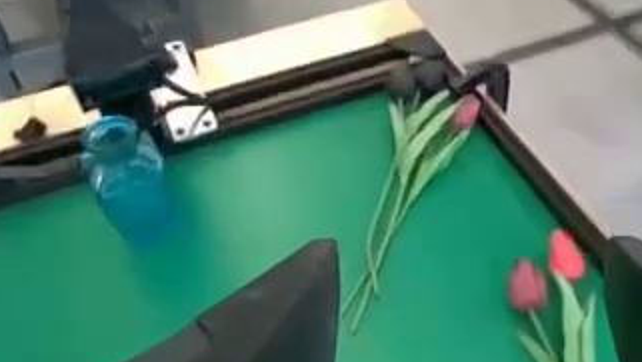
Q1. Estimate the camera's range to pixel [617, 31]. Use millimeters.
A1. 2213 mm

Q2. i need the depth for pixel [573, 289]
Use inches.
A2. 22.3 in

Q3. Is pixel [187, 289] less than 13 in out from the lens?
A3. no

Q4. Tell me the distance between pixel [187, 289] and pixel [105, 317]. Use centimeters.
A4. 7.4 cm

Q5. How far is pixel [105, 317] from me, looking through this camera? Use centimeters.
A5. 61.8 cm

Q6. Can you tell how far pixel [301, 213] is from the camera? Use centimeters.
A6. 67.7 cm

